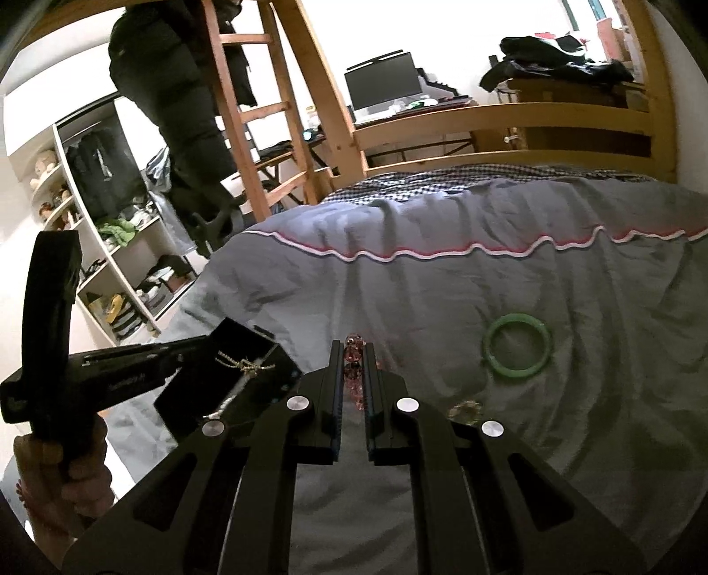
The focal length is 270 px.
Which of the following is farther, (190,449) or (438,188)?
(438,188)

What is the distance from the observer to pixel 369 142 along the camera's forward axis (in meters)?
0.790

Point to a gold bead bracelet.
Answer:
(465,412)

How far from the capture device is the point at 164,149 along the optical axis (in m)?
1.038

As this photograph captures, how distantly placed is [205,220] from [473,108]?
4.647ft

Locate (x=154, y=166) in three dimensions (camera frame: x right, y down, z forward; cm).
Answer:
(-102.5, -61.5, 102.4)

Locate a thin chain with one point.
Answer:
[244, 365]

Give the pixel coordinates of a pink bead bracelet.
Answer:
[354,376]

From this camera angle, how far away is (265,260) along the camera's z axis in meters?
0.448

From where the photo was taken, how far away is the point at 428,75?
1.425 m

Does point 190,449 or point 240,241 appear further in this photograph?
point 240,241

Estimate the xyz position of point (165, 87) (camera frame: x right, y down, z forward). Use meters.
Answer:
(-0.416, -0.439, 0.370)

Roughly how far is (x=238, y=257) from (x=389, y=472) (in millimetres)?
392

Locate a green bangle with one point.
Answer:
(518, 350)

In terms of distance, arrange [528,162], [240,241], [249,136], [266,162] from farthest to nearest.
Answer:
[249,136], [266,162], [528,162], [240,241]

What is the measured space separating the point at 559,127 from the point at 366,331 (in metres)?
0.793

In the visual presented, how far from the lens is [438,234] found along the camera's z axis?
42.8cm

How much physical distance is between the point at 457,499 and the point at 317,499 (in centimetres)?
22.6

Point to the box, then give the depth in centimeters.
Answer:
(221,385), 33.9 centimeters

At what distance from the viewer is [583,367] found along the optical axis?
181mm

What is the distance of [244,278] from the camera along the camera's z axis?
41.6 centimetres

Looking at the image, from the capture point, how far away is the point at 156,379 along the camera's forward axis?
4.67 inches
